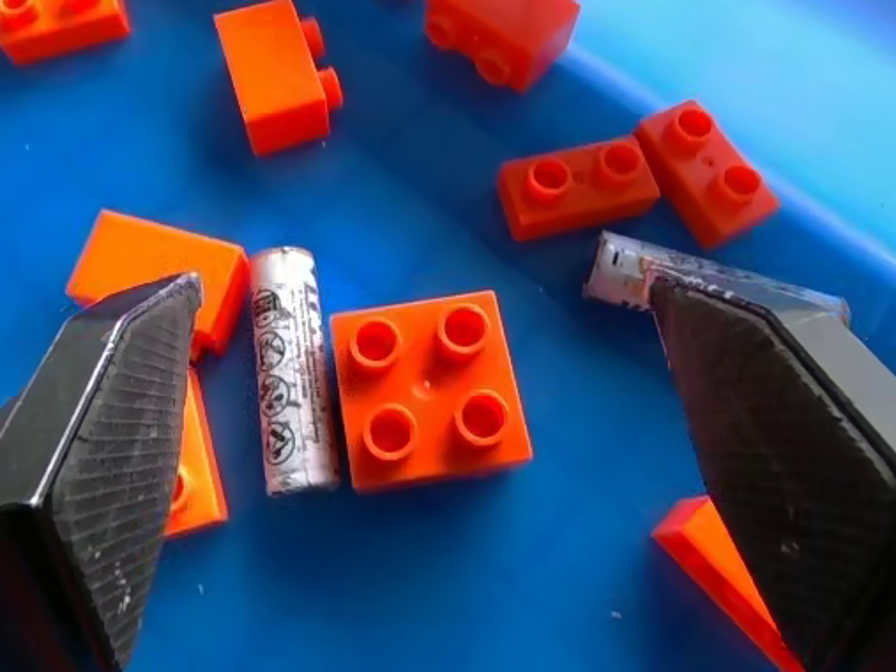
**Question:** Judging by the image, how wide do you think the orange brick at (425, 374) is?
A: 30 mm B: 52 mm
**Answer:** A

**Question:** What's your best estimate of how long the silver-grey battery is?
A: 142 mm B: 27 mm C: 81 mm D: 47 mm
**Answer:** D

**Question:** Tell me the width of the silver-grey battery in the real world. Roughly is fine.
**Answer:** 13 mm

